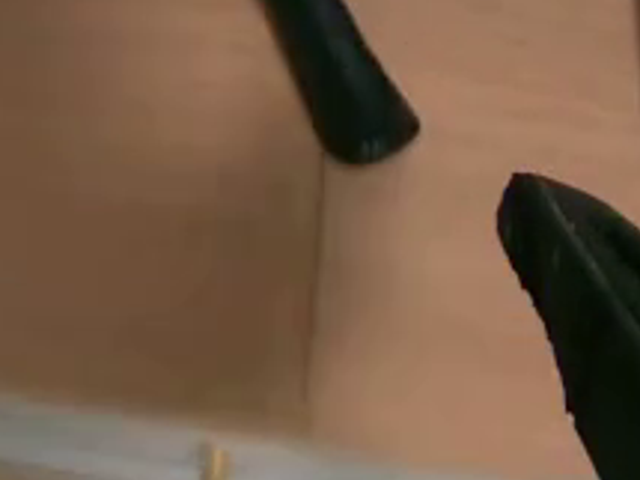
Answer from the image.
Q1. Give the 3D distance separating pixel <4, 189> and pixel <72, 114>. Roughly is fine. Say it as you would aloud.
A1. three centimetres

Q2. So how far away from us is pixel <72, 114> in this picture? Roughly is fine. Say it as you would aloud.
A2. twenty-four centimetres

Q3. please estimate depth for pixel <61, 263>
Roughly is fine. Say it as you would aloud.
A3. twenty-two centimetres

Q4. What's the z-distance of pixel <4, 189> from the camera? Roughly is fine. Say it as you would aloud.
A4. twenty-three centimetres

